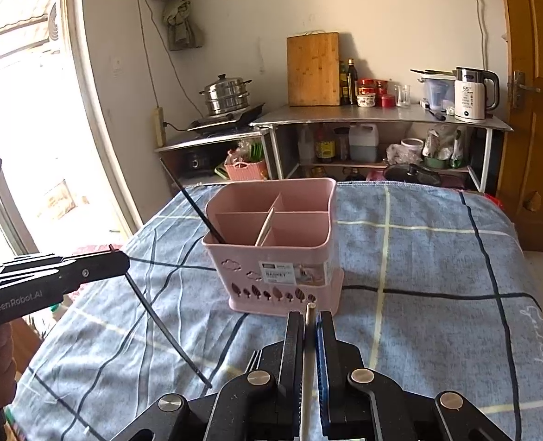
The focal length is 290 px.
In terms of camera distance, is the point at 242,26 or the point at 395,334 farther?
the point at 242,26

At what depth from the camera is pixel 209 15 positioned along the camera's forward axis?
150.8cm

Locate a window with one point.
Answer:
(20, 100)

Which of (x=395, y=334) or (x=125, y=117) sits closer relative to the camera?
(x=395, y=334)

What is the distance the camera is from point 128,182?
1475 mm

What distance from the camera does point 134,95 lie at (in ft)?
4.567

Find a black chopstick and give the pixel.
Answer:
[161, 327]

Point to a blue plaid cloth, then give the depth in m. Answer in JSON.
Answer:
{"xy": [438, 290], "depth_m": 0.317}

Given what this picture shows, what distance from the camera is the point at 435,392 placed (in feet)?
0.676

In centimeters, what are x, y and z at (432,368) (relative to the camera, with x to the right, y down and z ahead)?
(16.3, 15.0, 22.9)

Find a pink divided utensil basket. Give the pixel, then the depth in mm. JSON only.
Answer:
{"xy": [275, 248], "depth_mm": 292}

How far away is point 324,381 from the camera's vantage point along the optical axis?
0.239ft

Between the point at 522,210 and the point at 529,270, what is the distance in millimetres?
1220

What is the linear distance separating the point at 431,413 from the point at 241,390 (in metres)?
0.053

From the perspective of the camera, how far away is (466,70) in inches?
33.65

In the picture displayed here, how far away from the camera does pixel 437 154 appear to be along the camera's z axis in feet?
4.406

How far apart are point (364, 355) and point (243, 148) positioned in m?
1.381

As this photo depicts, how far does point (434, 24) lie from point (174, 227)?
1.605 m

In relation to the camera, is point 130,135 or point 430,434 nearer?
point 430,434

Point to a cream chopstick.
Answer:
(306,384)

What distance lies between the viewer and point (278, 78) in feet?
5.323

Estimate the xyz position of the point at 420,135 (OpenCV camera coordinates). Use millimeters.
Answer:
(850, -518, 1456)
